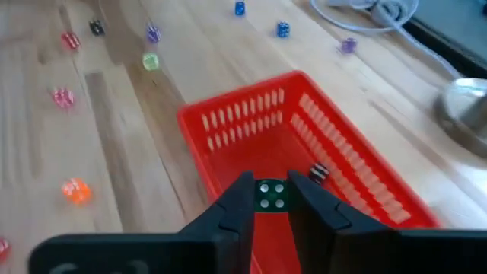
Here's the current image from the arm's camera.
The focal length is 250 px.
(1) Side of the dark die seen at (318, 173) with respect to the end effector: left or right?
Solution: Right.
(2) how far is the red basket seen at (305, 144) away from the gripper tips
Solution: 12.6 centimeters.
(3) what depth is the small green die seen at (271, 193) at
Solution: 9.8 centimeters.
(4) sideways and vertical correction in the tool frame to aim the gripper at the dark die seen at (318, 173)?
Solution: Right 4.7 centimeters, then down 4.4 centimeters.
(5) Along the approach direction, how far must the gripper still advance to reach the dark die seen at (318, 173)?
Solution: 8.4 centimeters.
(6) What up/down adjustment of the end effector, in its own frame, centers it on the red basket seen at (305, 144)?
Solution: Down 3.1 centimeters.
